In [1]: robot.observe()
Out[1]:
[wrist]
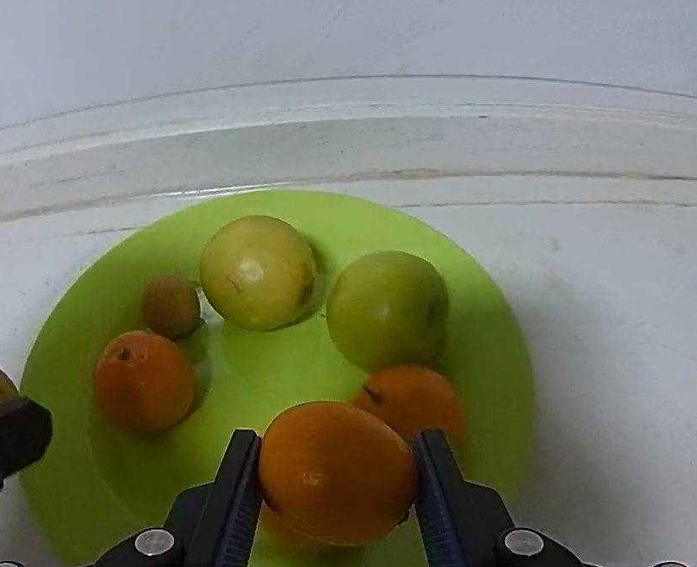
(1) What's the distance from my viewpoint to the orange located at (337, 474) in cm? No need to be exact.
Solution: Estimated at 10 cm.
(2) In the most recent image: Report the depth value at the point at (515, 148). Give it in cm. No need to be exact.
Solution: Depth: 31 cm.
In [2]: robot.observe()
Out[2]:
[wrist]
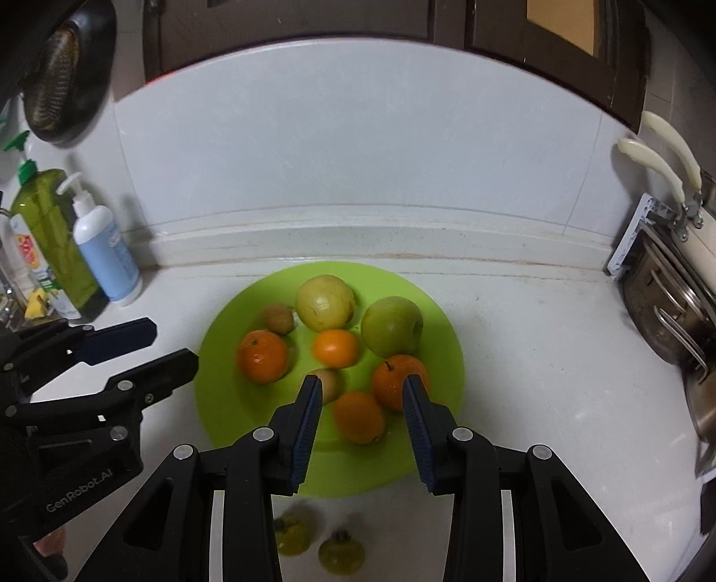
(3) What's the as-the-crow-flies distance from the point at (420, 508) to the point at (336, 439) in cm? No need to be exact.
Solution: Estimated: 8 cm.
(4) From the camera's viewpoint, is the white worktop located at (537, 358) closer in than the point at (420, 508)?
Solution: No.
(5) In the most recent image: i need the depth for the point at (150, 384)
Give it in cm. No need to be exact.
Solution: About 9 cm from the camera.
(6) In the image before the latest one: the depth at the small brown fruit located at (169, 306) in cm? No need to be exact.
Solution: Close to 22 cm.
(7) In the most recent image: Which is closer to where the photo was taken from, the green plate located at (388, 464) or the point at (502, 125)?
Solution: the green plate located at (388, 464)
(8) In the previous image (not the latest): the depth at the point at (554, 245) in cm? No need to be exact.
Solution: It's 28 cm away.
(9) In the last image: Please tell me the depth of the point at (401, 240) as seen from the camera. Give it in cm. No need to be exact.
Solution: Looks like 31 cm.
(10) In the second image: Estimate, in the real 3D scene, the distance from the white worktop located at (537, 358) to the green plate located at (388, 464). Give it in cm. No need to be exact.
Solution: Approximately 18 cm.
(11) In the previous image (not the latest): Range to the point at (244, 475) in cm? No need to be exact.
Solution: It's roughly 10 cm from the lens.
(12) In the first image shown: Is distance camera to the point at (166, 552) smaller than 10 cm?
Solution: Yes.
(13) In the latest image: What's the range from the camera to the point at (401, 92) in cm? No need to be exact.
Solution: Looks like 20 cm.
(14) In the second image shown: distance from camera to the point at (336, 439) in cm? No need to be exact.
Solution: Approximately 18 cm.
